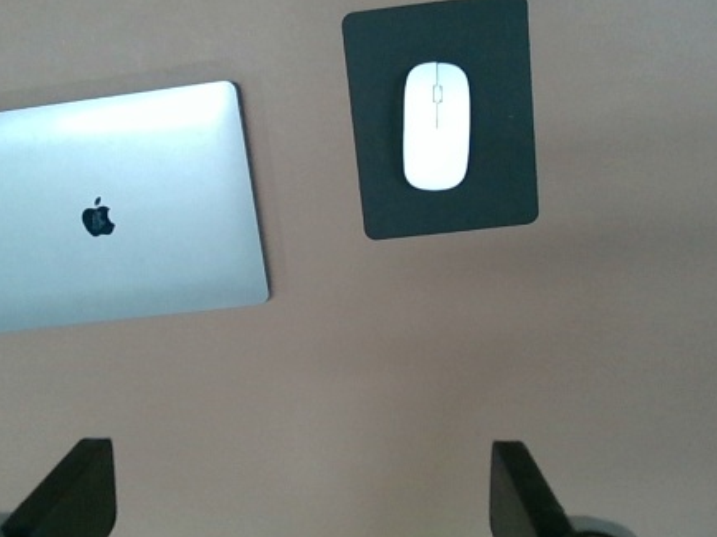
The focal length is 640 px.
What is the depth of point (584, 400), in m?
0.646
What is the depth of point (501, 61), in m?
0.574
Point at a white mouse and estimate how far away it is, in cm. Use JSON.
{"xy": [438, 85], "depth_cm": 55.6}
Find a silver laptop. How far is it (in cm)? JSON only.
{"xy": [103, 209], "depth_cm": 60.7}
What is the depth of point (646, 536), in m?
0.678
